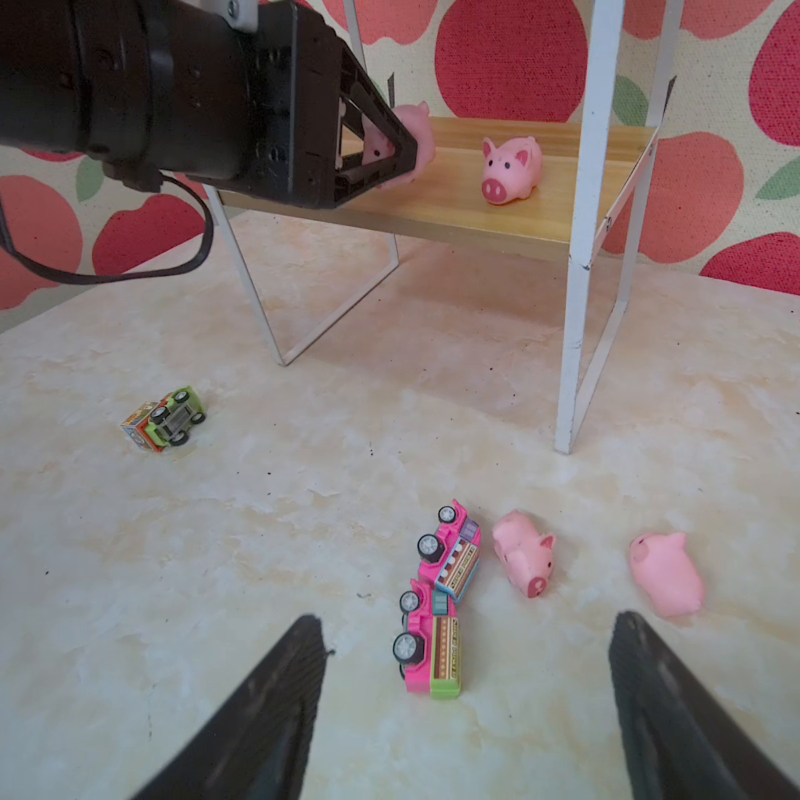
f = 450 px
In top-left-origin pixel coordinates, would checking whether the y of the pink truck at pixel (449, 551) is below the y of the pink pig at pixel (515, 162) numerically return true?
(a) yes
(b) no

(b)

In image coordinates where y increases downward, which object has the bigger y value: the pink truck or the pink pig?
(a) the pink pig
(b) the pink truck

(b)

